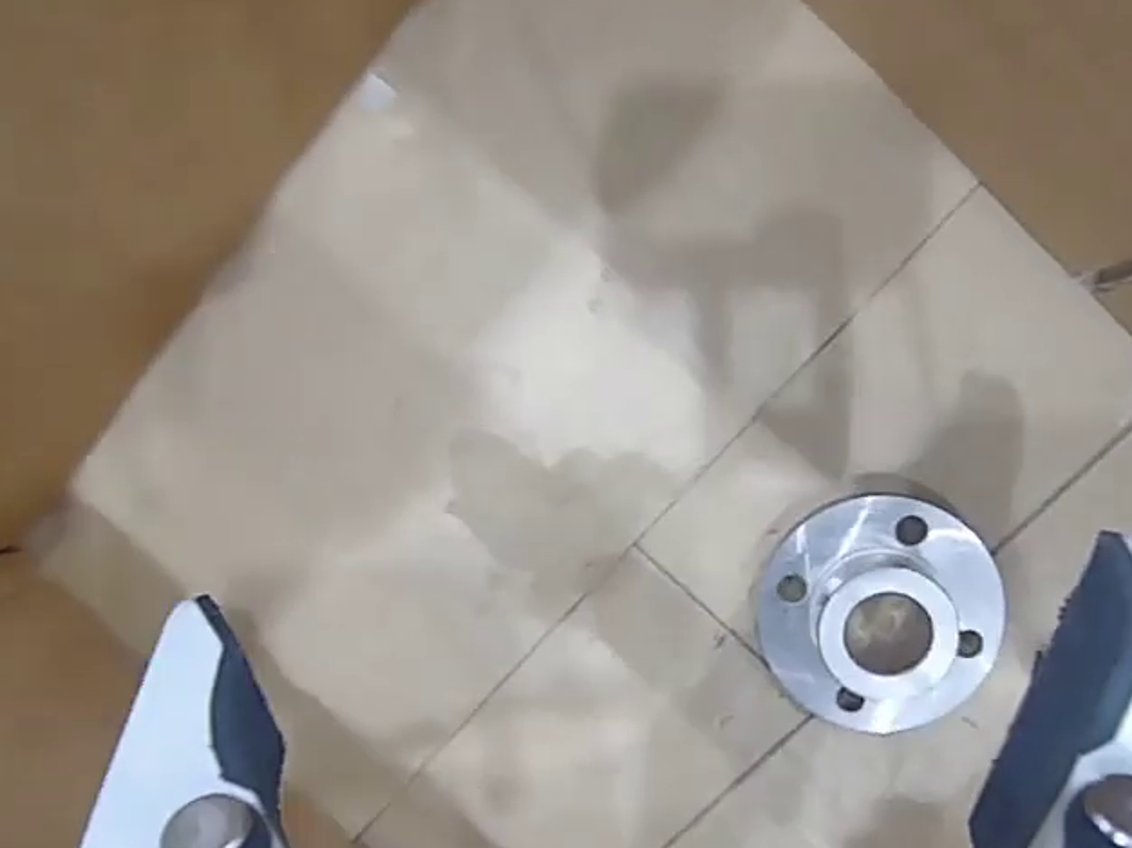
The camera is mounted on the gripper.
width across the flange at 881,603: 5.7 cm
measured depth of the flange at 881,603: 20.7 cm
